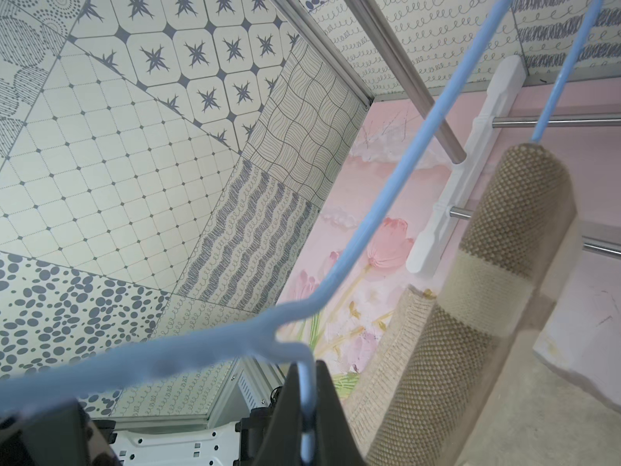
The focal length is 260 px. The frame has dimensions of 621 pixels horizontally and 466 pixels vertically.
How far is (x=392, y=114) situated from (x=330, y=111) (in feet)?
0.570

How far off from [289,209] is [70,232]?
1.579 feet

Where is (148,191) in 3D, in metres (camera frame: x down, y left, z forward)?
(-0.082, 0.343, 0.542)

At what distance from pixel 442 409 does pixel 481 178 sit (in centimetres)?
43.7

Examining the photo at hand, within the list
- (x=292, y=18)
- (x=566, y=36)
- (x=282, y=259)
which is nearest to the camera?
(x=566, y=36)

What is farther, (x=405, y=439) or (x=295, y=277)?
(x=295, y=277)

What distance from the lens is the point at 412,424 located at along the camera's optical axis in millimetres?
142

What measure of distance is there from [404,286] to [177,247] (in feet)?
1.660

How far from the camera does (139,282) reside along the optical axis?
58.3 cm

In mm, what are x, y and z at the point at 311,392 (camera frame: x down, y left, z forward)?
(43, 0, 76)

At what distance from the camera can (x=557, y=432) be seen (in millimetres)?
293

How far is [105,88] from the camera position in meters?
0.459

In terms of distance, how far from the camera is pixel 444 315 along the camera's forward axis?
133mm

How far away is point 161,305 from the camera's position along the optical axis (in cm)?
62.6

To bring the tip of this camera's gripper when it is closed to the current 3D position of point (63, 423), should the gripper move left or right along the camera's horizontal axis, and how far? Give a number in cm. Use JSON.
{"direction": "left", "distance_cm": 12.4}

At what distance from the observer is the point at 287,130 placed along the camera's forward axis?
684mm

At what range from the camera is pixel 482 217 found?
122 millimetres

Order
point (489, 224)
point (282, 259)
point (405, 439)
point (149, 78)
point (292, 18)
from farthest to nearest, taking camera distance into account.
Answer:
1. point (282, 259)
2. point (292, 18)
3. point (149, 78)
4. point (405, 439)
5. point (489, 224)

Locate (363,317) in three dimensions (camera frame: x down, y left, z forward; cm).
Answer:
(16.0, -10.8, 53.7)

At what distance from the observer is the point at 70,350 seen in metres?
0.548

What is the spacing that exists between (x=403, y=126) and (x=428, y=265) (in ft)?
1.125

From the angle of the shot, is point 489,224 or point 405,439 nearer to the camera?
point 489,224

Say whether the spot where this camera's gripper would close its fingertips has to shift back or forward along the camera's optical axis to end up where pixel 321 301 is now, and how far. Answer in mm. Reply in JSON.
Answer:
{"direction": "back", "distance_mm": 18}

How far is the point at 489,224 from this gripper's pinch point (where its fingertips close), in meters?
0.101

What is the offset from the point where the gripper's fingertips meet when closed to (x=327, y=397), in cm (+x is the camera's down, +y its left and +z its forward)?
(-0.5, -0.6, -2.0)

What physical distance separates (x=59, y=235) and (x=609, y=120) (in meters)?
0.887

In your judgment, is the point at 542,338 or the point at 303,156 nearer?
the point at 542,338
